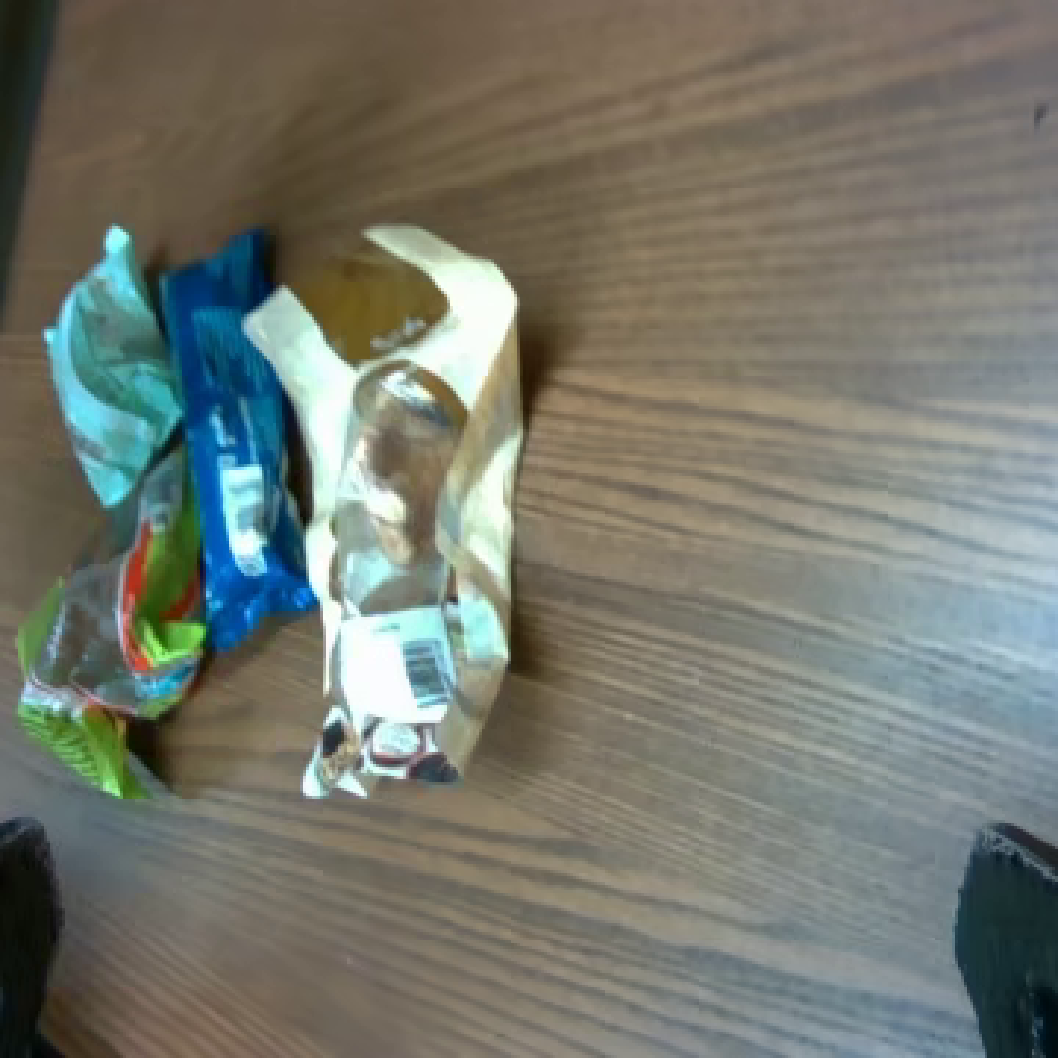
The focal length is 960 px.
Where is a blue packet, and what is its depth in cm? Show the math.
Position in the image: (213, 289)
Edges: (213, 256), (261, 620)
Size in pixels = √((261 - 213)² + (620 - 256)²) = 367 px
Actual size ≈ 17.0 cm
Distance = focal length · actual size / size in pixels = 960 · 17.0 / 367 = 44.5 cm
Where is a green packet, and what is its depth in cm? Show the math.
Position in the image: (110, 642)
Edges: (68, 764), (176, 450)
Size in pixels = √((176 - 68)² + (764 - 450)²) = 332 px
Actual size ≈ 15.1 cm
Distance = focal length · actual size / size in pixels = 960 · 15.1 / 332 = 43.7 cm
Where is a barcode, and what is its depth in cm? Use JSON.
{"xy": [415, 650], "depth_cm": 31.9}
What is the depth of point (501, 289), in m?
0.319
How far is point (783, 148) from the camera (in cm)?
31.9
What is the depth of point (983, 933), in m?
0.090
